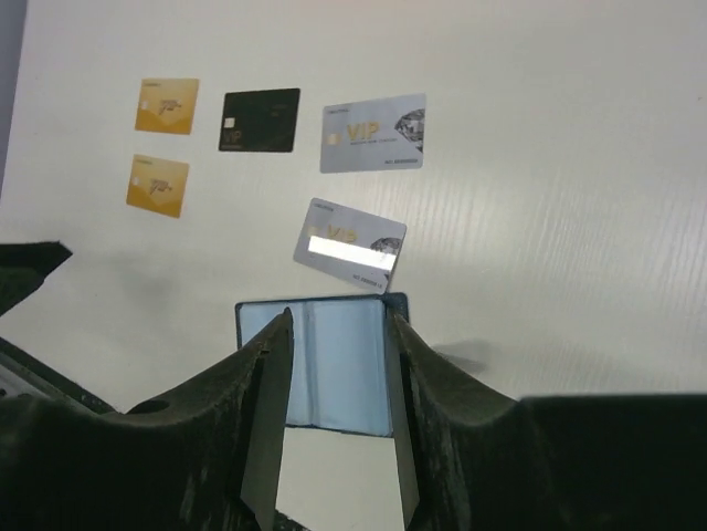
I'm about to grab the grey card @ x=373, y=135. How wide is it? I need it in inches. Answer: 2.1 inches.
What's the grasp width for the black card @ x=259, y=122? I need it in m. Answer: 0.054 metres.
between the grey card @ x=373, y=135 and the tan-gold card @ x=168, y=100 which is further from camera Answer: The tan-gold card.
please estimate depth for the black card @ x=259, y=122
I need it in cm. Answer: 38.1 centimetres.
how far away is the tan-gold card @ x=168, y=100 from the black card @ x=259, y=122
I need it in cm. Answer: 12.6 centimetres.
